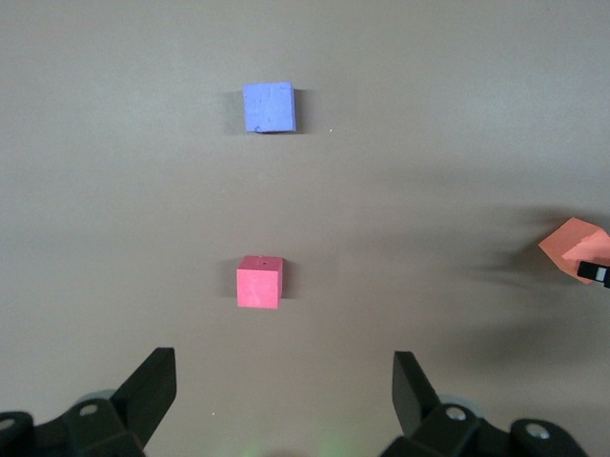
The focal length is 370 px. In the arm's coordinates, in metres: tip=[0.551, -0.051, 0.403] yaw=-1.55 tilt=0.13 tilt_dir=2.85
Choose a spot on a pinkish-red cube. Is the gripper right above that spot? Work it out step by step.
Pinkish-red cube: at (260, 283)
Where the gripper would land: (311, 217)
Offset right in the picture ≈ -0.074 m
Offset up in the picture ≈ -0.085 m
Picture right, in the arm's axes = (cos(yaw), sin(yaw)) = (cos(-1.55), sin(-1.55)) = (0.021, -1.000)
Picture up, in the arm's axes = (-sin(yaw), cos(yaw)) = (1.000, 0.021)
Move = offset right × picture right + offset up × picture up = -0.074 × (0.021, -1.000) + (-0.085) × (1.000, 0.021) = (-0.087, 0.072) m
Goal = tip + move = (0.551, -0.051) + (-0.087, 0.072) = (0.464, 0.021) m
Length of the move = √((-0.087)² + 0.072²) = 0.113 m
Lined up (within 0.02 m)? 0.113 ≥ 0.02, so no
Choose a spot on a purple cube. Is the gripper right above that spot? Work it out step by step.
Purple cube: at (268, 106)
Where the gripper would land: (311, 217)
Offset right in the picture ≈ -0.051 m
Offset up in the picture ≈ 0.156 m
Picture right, in the arm's axes = (cos(yaw), sin(yaw)) = (cos(-1.55), sin(-1.55)) = (0.021, -1.000)
Picture up, in the arm's axes = (-sin(yaw), cos(yaw)) = (1.000, 0.021)
Move = offset right × picture right + offset up × picture up = -0.051 × (0.021, -1.000) + 0.156 × (1.000, 0.021) = (0.155, 0.054) m
Goal = tip + move = (0.551, -0.051) + (0.155, 0.054) = (0.706, 0.003) m
Length of the move = √(0.155² + 0.054²) = 0.164 m
Lined up (within 0.02 m)? 0.164 ≥ 0.02, so no
